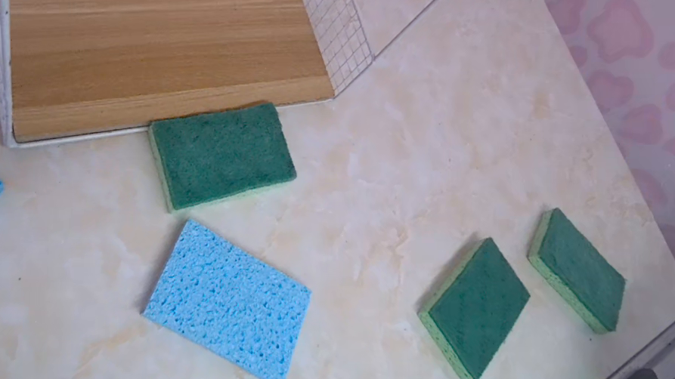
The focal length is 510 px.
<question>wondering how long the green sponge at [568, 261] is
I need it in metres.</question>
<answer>Maybe 0.13 metres.</answer>
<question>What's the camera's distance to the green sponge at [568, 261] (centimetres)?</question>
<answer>About 55 centimetres from the camera.</answer>
